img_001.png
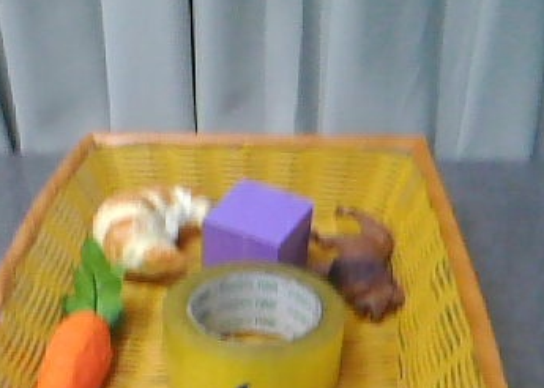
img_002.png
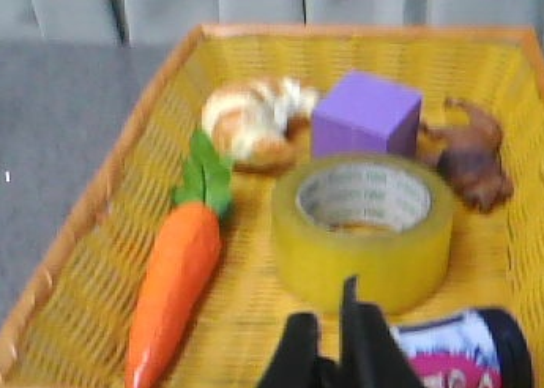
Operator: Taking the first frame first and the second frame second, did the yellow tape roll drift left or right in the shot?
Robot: right
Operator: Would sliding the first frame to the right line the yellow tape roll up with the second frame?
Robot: yes
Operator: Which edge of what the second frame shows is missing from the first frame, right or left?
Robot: left
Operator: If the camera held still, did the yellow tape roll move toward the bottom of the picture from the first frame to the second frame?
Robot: no
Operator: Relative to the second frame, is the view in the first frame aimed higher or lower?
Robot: higher
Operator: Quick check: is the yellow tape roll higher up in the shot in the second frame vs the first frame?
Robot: yes
